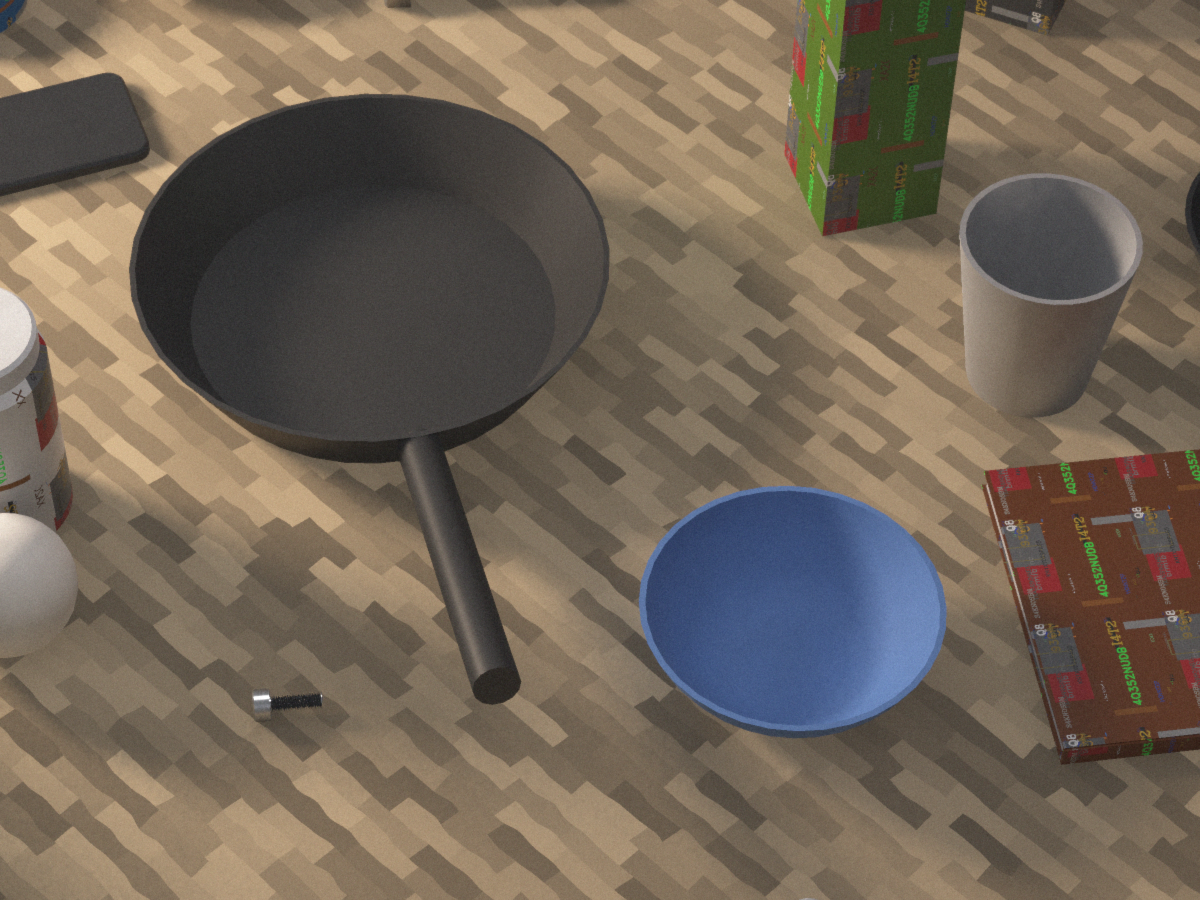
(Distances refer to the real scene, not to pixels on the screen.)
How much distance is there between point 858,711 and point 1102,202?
0.955 feet

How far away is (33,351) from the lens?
1.40 meters

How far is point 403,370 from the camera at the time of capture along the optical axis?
1.55 meters

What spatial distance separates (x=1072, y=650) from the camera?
56.38 inches

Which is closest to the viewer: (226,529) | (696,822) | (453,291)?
(696,822)

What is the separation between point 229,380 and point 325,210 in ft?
0.41

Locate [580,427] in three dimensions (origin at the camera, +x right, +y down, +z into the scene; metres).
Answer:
(-0.010, -0.011, 1.531)

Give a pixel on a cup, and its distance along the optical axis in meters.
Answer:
(1042, 260), 1.546 meters

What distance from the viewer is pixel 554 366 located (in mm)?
1497

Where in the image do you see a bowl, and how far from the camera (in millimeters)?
(792, 610), 1454 millimeters

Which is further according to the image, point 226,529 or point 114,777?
point 226,529

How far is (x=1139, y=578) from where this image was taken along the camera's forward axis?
4.790 ft

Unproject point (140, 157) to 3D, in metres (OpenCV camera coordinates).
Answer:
(-0.245, -0.156, 1.644)

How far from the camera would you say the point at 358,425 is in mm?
1525

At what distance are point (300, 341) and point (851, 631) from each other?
0.32m

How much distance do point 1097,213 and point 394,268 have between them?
14.18 inches

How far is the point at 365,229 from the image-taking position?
5.288 feet

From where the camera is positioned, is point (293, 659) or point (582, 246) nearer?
point (293, 659)

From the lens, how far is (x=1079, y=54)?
5.619ft
